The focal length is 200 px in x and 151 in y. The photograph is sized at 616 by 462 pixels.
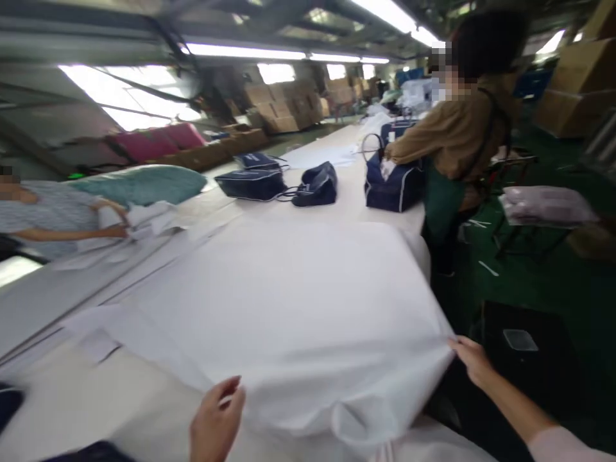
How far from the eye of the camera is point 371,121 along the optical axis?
5.818 ft

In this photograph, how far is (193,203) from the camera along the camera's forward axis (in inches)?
67.07

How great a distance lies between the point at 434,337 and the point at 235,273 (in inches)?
30.40

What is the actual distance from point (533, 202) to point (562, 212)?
143 millimetres

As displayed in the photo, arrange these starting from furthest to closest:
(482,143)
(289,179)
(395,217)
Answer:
(289,179), (395,217), (482,143)

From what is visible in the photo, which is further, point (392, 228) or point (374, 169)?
point (374, 169)

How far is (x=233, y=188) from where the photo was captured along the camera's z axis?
1513 millimetres

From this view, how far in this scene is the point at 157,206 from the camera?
4.637 feet

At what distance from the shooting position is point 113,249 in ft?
4.074

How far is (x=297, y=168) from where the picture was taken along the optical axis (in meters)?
1.872

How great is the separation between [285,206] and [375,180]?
64.3 cm

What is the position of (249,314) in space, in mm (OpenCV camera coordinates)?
(-192, 382, 749)

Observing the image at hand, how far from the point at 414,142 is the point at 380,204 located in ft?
1.203

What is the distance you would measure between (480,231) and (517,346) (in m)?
1.343

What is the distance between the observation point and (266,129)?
6.661 meters

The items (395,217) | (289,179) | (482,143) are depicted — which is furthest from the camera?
(289,179)

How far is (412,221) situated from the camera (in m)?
0.852

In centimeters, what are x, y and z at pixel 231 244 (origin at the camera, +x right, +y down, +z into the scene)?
(-36.9, 8.7, 109.0)

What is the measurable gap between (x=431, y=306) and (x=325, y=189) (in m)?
0.888

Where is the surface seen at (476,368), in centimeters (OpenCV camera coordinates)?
(32.5, 35.5, 33.6)

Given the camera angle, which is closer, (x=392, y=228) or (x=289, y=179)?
(x=392, y=228)

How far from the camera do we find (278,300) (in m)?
0.734

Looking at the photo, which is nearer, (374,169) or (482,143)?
(482,143)
